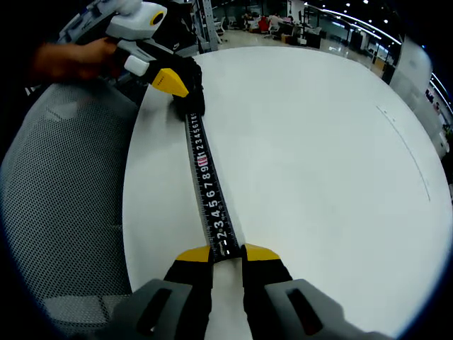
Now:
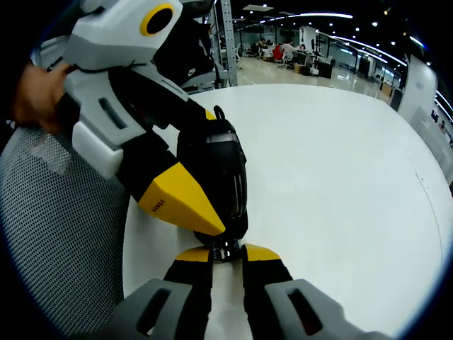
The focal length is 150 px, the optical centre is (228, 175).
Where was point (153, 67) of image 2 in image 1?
[152, 40]
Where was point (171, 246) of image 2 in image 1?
[162, 130]
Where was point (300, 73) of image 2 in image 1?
[287, 43]
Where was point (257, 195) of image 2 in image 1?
[216, 99]
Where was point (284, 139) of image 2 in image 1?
[240, 75]
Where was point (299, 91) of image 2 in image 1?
[264, 50]
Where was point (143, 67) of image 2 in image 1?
[148, 40]
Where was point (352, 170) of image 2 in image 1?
[293, 88]
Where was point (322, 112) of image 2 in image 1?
[279, 61]
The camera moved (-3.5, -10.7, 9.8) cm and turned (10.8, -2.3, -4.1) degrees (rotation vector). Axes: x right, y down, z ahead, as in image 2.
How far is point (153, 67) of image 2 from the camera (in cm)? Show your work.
In image 1: (152, 40)
Lens distortion: too large to triangulate
Estimated depth ≈ 10.4 cm
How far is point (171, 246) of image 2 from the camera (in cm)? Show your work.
In image 1: (162, 130)
Lens distortion: too large to triangulate
Estimated depth ≈ 12.9 cm
